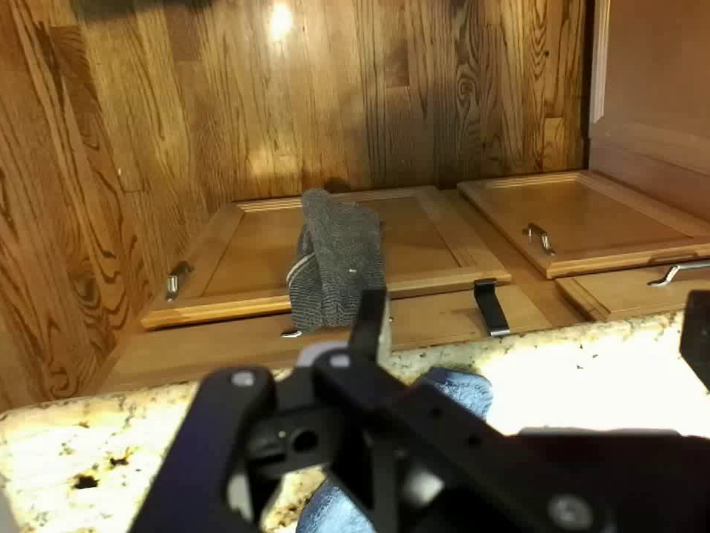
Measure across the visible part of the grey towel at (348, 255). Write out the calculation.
True span ≈ 11.3 cm
Opposite edges: (295, 262), (381, 252)
Apparent span = √((381 - 295)² + (262 - 252)²) = 87 px
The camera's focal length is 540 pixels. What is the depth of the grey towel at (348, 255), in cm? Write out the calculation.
Distance from the camera = focal length × true span / apparent span = 540 × 11.3 / 87 = 70.1 cm
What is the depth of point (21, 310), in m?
1.342
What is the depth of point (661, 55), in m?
1.019
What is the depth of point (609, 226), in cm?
94.0
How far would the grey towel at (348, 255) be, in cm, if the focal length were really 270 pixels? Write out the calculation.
Distance from the camera = focal length × true span / apparent span = 270 × 11.3 / 87 = 35.1 cm
